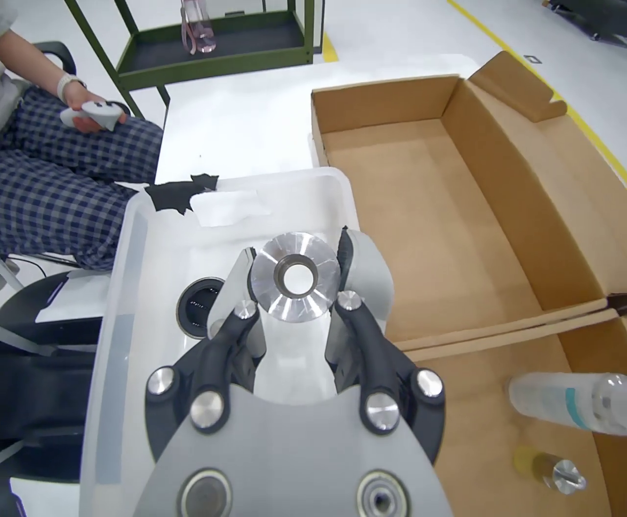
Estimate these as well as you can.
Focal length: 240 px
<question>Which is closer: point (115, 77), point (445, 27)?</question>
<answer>point (115, 77)</answer>
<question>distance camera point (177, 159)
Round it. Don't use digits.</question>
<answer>thirty-six centimetres</answer>
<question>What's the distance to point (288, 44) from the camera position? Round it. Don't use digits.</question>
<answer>eighty-two centimetres</answer>
